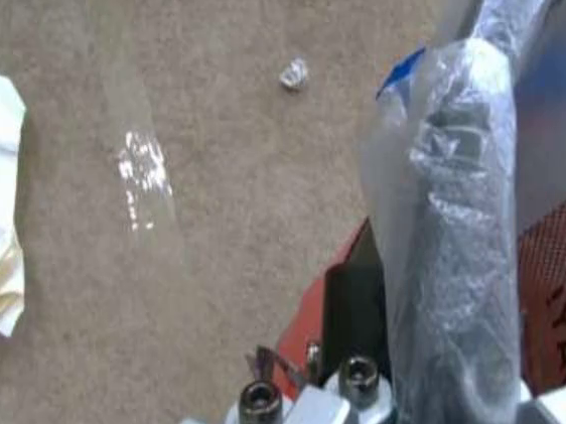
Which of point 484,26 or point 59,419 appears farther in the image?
point 59,419

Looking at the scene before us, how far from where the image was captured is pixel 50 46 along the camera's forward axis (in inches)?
22.71

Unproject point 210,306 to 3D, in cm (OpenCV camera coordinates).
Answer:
(-6.5, 6.7, 47.1)

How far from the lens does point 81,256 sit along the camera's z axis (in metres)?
0.476

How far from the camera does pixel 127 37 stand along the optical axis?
599 mm

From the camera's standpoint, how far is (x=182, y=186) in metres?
0.523

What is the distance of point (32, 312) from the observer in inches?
17.68

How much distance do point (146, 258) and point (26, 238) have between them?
10.3 centimetres

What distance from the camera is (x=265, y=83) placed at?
60.0 centimetres

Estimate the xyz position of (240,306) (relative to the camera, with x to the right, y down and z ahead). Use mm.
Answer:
(-39, 68, 475)

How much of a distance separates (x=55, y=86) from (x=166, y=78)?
110 millimetres

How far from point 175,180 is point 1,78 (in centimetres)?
17.6

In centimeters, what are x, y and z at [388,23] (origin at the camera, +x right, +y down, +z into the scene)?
(14.7, -19.4, 67.9)

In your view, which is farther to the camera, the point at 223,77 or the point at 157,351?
the point at 223,77

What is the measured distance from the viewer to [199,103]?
1.876 ft

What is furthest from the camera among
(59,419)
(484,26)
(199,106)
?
(199,106)

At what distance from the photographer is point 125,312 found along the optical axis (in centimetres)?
45.8

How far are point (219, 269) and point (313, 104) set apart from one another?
200mm

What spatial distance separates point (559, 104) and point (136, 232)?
412mm

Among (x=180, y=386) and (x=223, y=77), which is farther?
(x=223, y=77)

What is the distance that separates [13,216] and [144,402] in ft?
0.553

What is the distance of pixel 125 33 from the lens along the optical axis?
1.968ft

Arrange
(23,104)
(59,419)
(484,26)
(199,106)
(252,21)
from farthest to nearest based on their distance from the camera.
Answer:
(252,21)
(199,106)
(23,104)
(59,419)
(484,26)
